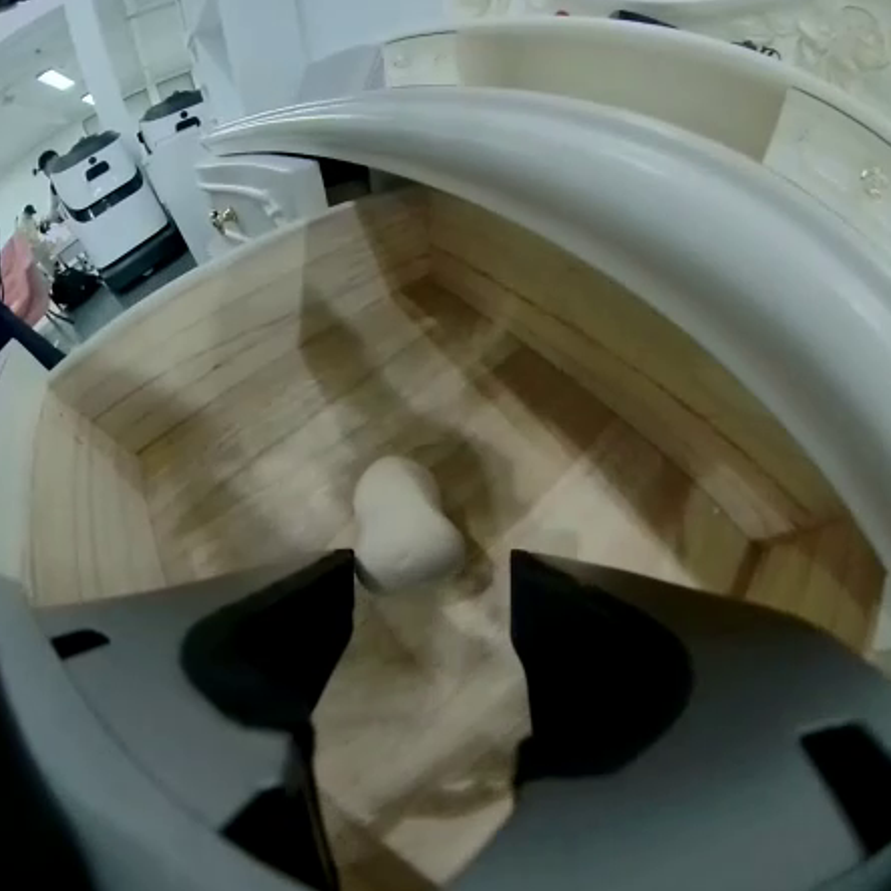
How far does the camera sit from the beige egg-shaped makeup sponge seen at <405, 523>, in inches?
Approximately 4.0 in.
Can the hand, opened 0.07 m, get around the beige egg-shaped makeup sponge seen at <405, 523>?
Yes
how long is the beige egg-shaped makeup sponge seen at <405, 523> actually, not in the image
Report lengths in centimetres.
Around 4.8 cm, longest side.
